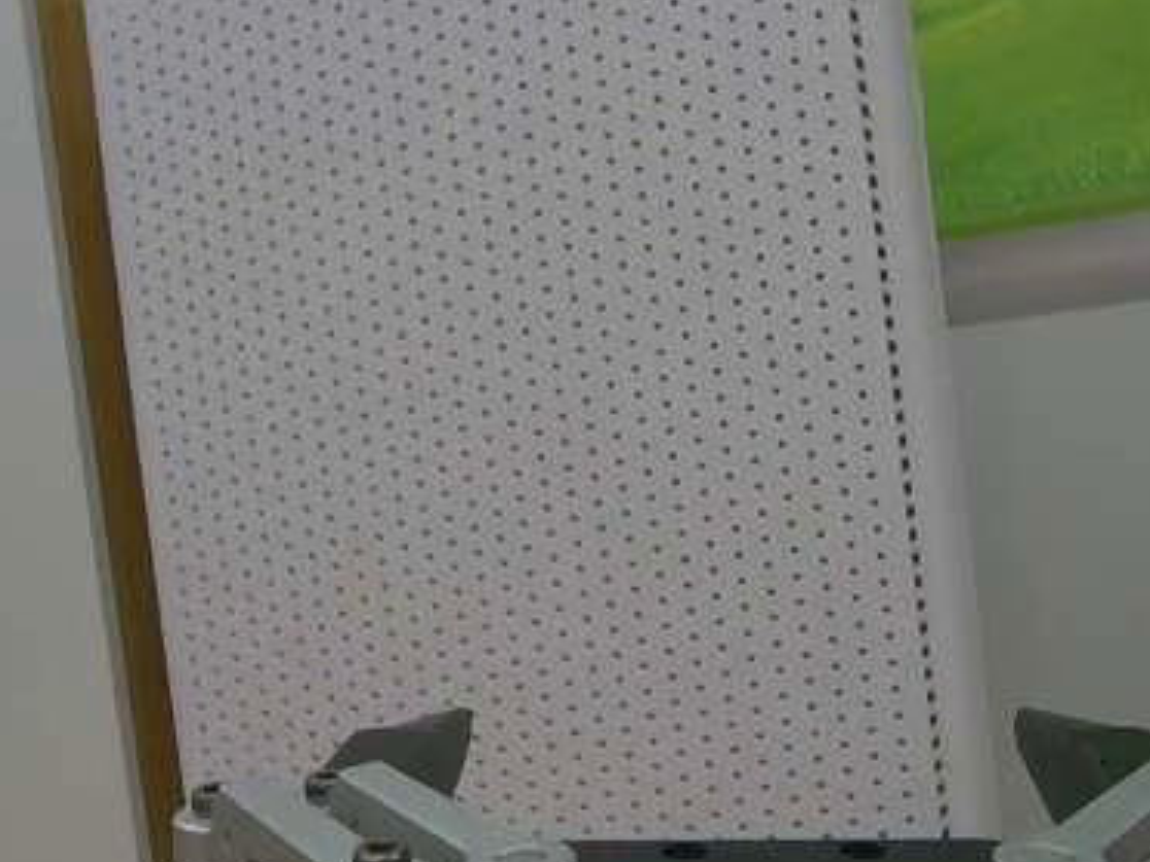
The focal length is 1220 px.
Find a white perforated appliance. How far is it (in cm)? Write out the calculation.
Location: (527, 220)
Edges: (128, 348), (935, 252)
Size in pixels = sqrt((935 - 128)^2 + (348 - 252)^2) = 813 px
Physical size ≈ 54.6 cm
Depth = focal length * physical size / size in pixels = 1220 * 54.6 / 813 = 81.9 cm
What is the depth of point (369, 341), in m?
0.790
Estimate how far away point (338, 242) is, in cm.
79.1
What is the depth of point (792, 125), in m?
0.715
